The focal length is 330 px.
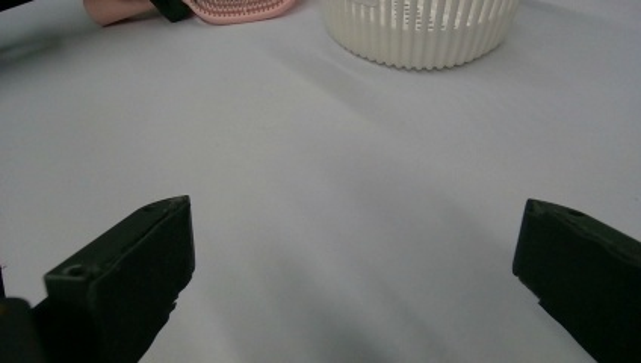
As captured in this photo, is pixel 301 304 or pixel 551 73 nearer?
pixel 301 304

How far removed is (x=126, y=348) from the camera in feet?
0.201

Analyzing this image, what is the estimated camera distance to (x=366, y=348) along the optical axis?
0.128m

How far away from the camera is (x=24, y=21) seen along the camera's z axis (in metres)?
0.392

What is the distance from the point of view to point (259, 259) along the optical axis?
0.159m

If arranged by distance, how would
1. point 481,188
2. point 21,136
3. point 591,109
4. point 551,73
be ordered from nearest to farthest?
1. point 481,188
2. point 591,109
3. point 551,73
4. point 21,136

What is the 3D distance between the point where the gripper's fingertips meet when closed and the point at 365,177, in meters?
0.070

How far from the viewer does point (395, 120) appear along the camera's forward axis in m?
0.204

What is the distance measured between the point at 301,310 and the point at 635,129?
0.200 metres

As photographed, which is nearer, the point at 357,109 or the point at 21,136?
the point at 357,109

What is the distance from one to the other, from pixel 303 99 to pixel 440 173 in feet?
0.351

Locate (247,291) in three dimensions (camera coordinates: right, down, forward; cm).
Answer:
(-3.3, 5.0, 15.0)

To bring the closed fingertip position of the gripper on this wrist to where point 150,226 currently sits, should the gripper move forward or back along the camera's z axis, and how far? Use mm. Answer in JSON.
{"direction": "back", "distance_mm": 42}

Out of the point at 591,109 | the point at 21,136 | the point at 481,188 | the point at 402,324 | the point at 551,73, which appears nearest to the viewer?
the point at 402,324

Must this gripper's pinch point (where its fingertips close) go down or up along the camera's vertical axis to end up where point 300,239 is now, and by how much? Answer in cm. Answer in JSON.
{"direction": "down", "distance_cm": 2.2}

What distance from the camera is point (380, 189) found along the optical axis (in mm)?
173

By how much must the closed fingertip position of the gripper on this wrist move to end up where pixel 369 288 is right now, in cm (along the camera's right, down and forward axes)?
(1.3, 4.0, 3.0)

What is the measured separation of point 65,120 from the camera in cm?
25.4

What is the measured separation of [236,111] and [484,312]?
0.189 meters

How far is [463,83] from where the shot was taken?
0.708 feet

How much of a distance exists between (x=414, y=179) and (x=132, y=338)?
14.5 cm

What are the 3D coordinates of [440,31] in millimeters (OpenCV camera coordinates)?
(76, -94, 205)

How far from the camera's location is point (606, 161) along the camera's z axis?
0.544ft

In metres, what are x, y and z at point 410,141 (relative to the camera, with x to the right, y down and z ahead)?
(0.053, -0.023, 0.191)

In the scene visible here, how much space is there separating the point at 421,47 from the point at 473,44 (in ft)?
0.116

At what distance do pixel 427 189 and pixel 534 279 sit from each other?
87mm

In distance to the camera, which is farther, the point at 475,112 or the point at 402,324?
the point at 475,112
